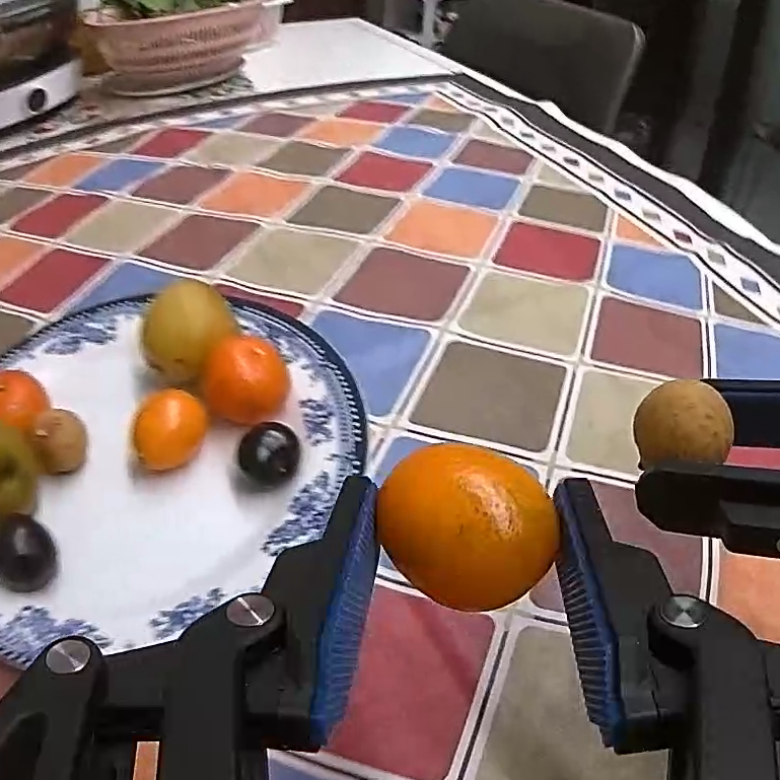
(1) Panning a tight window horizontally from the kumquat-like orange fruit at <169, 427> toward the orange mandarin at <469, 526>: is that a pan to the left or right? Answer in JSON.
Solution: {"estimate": "right"}
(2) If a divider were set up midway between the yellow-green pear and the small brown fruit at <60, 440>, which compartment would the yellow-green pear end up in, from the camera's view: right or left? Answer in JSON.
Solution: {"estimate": "right"}
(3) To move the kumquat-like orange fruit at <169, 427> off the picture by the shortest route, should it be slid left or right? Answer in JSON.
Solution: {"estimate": "left"}
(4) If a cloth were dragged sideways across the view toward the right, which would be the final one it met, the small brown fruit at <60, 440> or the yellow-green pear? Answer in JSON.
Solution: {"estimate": "the yellow-green pear"}
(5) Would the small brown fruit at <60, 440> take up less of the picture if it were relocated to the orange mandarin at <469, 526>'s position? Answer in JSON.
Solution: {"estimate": "no"}
